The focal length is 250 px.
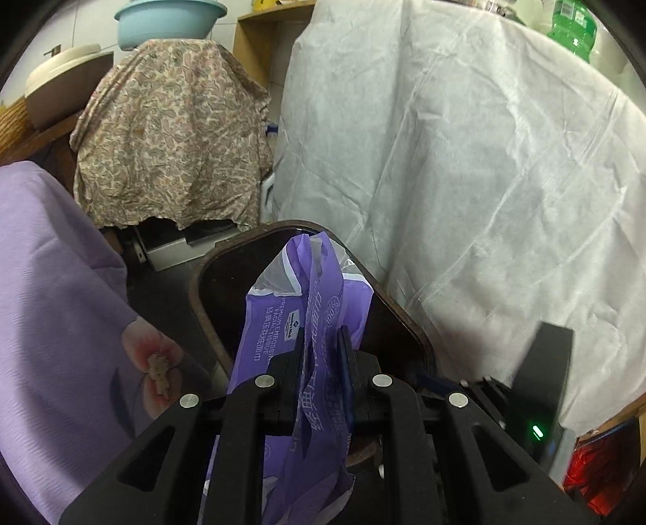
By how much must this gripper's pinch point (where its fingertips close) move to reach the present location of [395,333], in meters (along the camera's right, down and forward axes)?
(0.095, 0.047, 0.179)

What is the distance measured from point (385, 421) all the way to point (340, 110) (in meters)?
0.372

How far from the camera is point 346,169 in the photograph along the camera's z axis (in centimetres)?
35.2

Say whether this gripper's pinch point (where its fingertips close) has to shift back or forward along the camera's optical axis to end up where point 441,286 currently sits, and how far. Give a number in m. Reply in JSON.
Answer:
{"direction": "forward", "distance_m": 0.115}

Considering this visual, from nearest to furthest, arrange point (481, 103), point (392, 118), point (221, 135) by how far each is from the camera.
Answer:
point (481, 103)
point (392, 118)
point (221, 135)

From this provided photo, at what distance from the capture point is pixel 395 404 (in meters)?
0.065

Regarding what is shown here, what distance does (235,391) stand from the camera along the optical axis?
0.232ft

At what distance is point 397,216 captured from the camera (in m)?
0.310

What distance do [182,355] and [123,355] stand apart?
6.46 inches

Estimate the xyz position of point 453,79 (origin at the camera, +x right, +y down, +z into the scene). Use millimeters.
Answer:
(133, -197, 171)

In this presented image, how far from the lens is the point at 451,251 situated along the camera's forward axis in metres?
0.229

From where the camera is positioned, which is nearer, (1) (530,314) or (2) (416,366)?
(1) (530,314)

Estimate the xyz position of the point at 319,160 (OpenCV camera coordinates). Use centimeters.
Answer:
(-0.7, -17.7, 37.3)

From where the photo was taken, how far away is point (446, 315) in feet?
0.796

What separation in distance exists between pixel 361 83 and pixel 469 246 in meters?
0.260

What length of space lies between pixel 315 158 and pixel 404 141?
0.163 meters

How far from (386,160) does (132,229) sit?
2.789 feet

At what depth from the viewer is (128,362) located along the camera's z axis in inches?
6.29

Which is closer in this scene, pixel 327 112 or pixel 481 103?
pixel 481 103

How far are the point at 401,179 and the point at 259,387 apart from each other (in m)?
0.283

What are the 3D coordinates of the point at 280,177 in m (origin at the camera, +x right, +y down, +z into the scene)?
(-0.095, -0.204, 0.508)

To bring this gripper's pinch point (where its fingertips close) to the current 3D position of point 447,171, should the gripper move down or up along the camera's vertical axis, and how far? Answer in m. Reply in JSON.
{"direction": "up", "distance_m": 0.134}

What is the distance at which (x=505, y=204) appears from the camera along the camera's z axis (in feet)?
0.570

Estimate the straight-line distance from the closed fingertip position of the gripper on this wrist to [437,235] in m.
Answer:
0.176

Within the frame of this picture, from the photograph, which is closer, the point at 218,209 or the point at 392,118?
the point at 392,118

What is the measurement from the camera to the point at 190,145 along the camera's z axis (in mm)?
505

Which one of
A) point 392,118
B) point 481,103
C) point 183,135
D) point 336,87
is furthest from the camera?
point 183,135
